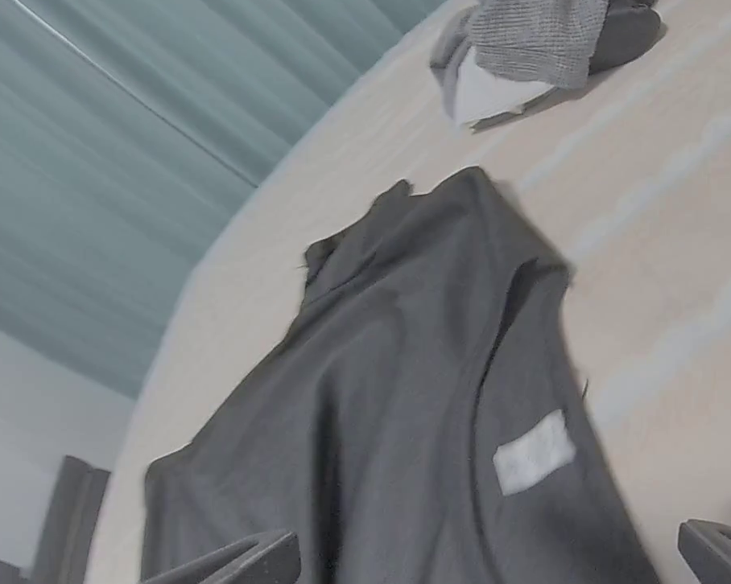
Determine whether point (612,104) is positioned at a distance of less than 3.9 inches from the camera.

no

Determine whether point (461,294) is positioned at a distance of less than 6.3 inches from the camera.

no

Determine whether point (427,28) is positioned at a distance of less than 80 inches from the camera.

yes

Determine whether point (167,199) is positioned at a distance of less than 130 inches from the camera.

yes

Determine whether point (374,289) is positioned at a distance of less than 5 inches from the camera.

no

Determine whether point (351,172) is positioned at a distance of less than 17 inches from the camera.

no

